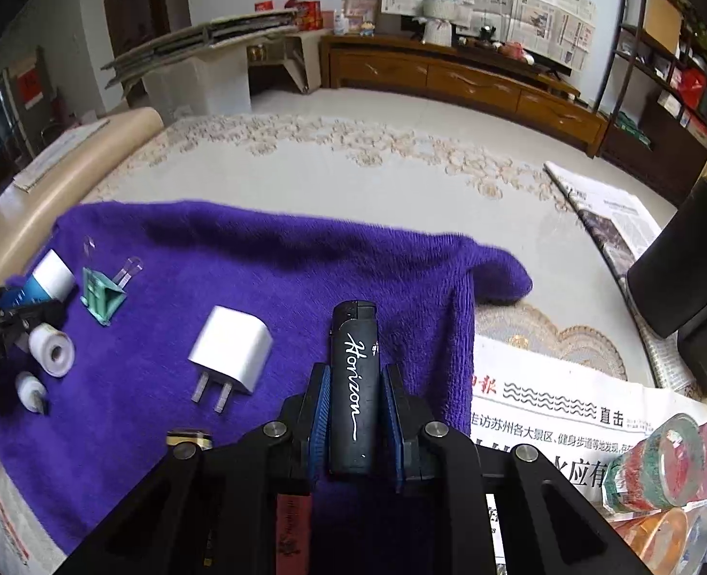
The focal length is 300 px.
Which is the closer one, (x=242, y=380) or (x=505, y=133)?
(x=242, y=380)

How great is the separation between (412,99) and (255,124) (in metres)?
1.58

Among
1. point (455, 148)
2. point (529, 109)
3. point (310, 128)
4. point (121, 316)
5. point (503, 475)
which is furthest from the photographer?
point (529, 109)

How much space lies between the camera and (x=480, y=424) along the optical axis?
0.12 metres

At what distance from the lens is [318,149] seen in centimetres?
26.8

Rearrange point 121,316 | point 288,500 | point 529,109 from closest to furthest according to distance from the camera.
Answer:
point 288,500, point 121,316, point 529,109

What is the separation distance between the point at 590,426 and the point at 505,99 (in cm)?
185.0

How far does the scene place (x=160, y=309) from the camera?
15.1cm

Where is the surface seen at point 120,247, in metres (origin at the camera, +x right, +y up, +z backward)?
(-0.181, 0.033, -0.178)

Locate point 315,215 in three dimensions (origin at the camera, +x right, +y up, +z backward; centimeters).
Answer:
(-2.7, 5.2, -20.7)

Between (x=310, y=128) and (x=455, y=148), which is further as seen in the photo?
(x=310, y=128)

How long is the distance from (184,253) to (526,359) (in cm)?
21.8

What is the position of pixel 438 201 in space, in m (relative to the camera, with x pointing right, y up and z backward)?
(0.066, 0.068, -0.219)

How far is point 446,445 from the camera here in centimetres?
6.6

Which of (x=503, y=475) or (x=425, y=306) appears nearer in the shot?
(x=503, y=475)

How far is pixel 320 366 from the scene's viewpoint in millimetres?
116

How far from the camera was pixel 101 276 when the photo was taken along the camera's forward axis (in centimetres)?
14.9

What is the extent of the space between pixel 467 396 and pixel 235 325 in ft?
0.32

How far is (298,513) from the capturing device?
0.09 meters

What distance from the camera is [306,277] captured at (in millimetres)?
158

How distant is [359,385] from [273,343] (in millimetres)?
50

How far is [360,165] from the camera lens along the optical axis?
0.814 ft

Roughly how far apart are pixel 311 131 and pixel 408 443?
31.8cm
